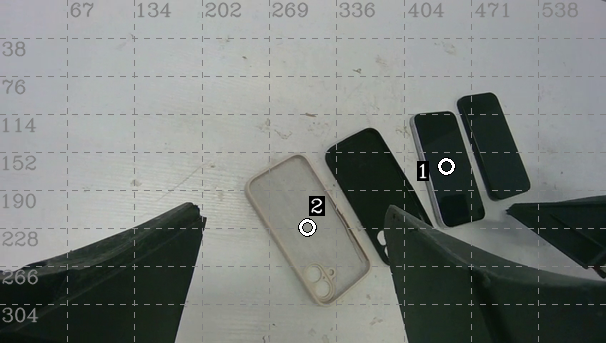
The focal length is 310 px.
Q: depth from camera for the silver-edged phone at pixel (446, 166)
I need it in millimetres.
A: 383mm.
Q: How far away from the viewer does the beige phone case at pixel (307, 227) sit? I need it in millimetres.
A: 324mm.
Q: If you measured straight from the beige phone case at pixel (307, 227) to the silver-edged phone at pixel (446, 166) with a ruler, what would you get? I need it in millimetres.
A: 195mm.
